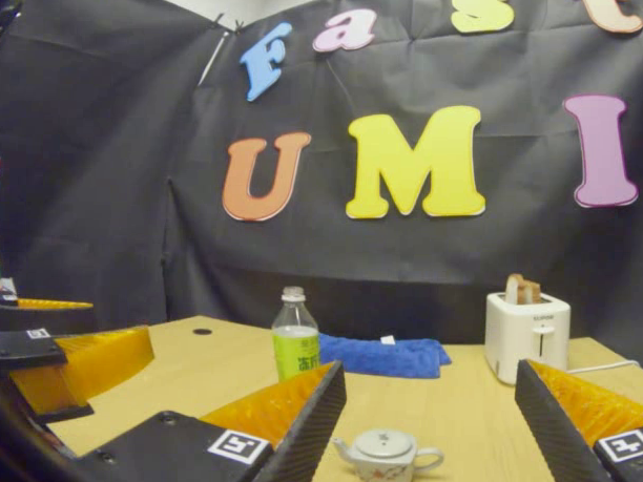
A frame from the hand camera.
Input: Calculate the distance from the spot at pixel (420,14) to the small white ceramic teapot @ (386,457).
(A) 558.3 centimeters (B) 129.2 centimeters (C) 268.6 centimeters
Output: B
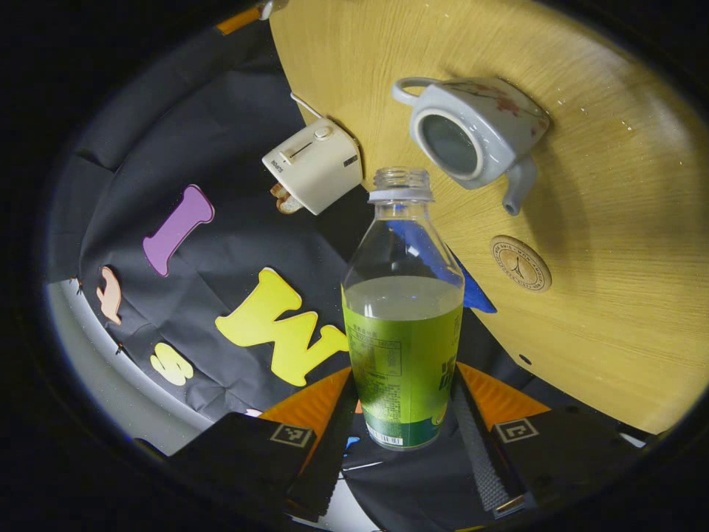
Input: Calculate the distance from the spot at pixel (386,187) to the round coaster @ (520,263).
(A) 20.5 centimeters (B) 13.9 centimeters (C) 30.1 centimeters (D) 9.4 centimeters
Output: C
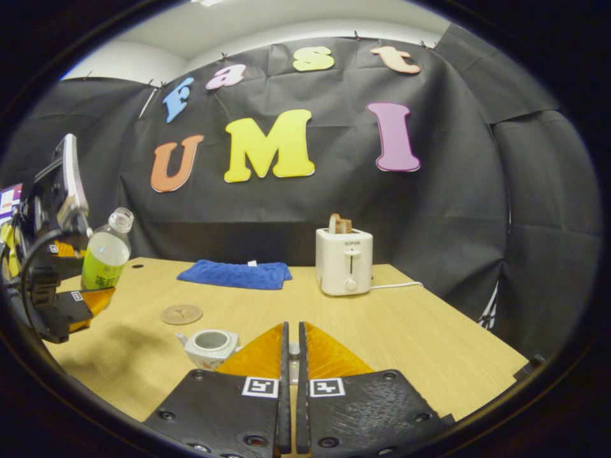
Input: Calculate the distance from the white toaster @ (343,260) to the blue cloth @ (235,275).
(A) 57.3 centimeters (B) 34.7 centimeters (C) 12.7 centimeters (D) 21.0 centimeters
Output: B
